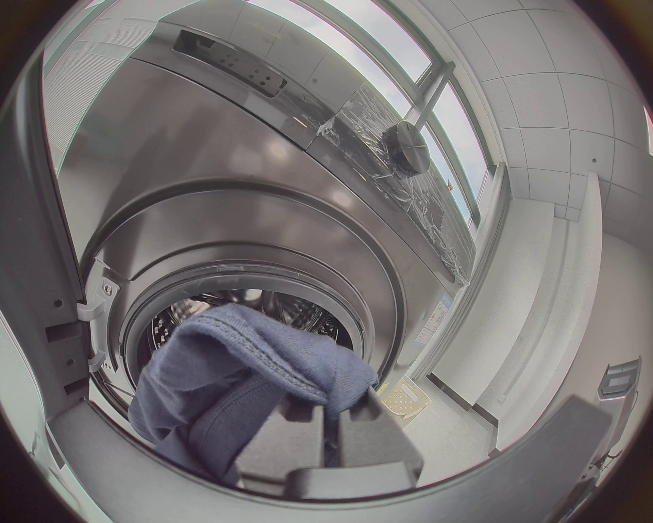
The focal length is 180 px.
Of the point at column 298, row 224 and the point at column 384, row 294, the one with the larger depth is the point at column 384, row 294.
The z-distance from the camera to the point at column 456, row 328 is 167.9 cm.
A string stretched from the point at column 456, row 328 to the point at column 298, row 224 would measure 231.1 cm.
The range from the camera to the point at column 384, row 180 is 15.9 cm.
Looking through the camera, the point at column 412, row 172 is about 16.3 cm away.
